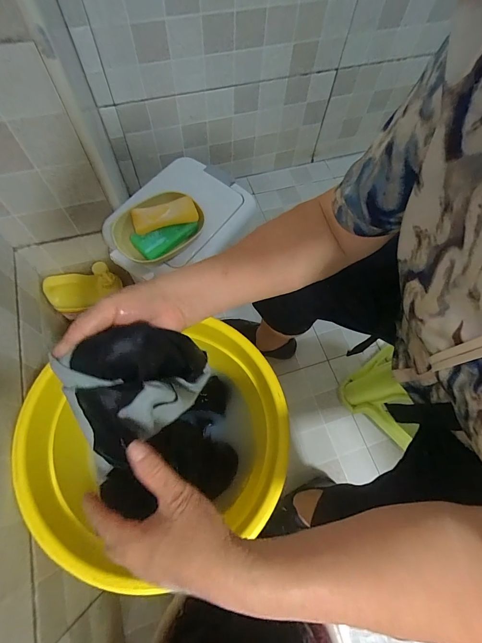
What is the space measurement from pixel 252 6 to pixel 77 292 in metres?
0.750

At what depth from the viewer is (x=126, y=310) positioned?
0.287 m

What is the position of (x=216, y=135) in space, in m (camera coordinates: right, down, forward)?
(-0.072, -0.553, 0.944)

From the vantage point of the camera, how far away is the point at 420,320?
0.299 meters

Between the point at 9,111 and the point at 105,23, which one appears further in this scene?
the point at 105,23

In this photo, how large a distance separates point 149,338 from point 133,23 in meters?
0.793

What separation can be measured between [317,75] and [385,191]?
825 mm

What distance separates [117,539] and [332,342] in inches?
27.60

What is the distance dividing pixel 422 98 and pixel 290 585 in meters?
0.356

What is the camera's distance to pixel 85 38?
26.51 inches

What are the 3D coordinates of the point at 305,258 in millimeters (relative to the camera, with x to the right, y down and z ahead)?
(69, -67, 340)

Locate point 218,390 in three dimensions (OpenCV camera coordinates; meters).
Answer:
(-0.043, 0.134, 0.617)

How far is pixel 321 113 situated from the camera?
98.5 cm

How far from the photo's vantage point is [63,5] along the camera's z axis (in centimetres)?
61.9

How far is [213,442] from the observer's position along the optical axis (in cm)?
59.1

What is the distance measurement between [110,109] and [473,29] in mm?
858

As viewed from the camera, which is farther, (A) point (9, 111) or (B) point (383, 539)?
(A) point (9, 111)

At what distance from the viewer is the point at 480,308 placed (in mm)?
247

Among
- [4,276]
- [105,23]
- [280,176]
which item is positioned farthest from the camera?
[280,176]

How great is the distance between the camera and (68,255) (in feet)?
2.144

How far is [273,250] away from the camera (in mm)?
333

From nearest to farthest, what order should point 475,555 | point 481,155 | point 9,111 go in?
point 481,155
point 475,555
point 9,111

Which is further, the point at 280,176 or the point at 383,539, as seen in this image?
the point at 280,176
